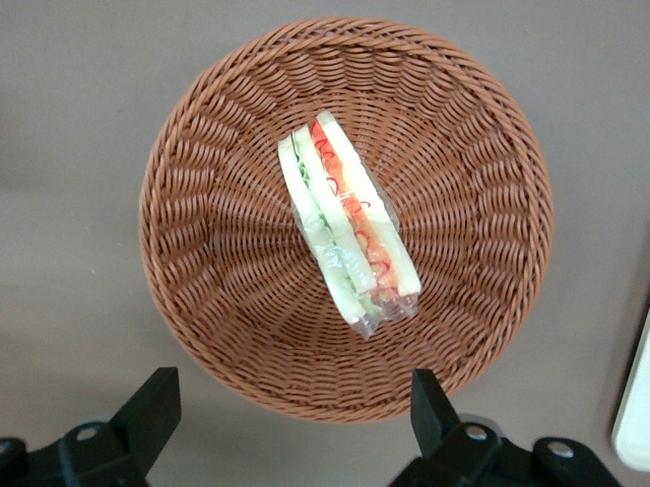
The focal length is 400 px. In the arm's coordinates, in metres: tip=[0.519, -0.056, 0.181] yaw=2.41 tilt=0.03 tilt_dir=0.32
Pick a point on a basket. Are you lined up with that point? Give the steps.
Basket: at (213, 304)
Where the gripper would land: (314, 273)
Gap right in the image ≈ -0.083 m
Gap up in the image ≈ -0.023 m
Image right, in the arm's axes = (cos(yaw), sin(yaw)) = (cos(2.41), sin(2.41)) = (-0.744, 0.668)
Image up, in the arm's axes = (-sin(yaw), cos(yaw)) = (-0.668, -0.744)
Move = gap right × image right + gap up × image up = -0.083 × (-0.744, 0.668) + (-0.023) × (-0.668, -0.744) = (0.077, -0.038) m
Target = tip + move = (0.519, -0.056) + (0.077, -0.038) = (0.596, -0.094) m
Length of the move = √(0.077² + (-0.038)²) = 0.086 m
Lined up (within 0.02 m)? 0.086 ≥ 0.02, so no
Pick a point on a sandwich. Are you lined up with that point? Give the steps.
Sandwich: at (345, 236)
Where the gripper would land: (314, 273)
Gap right in the image ≈ 0.022 m
Gap up in the image ≈ 0.047 m
Image right, in the arm's axes = (cos(yaw), sin(yaw)) = (cos(2.41), sin(2.41)) = (-0.744, 0.668)
Image up, in the arm's axes = (-sin(yaw), cos(yaw)) = (-0.668, -0.744)
Move = gap right × image right + gap up × image up = 0.022 × (-0.744, 0.668) + 0.047 × (-0.668, -0.744) = (-0.048, -0.020) m
Target = tip + move = (0.519, -0.056) + (-0.048, -0.020) = (0.471, -0.076) m
Length of the move = √((-0.048)² + (-0.020)²) = 0.052 m
Lined up (within 0.02 m)? 0.052 ≥ 0.02, so no
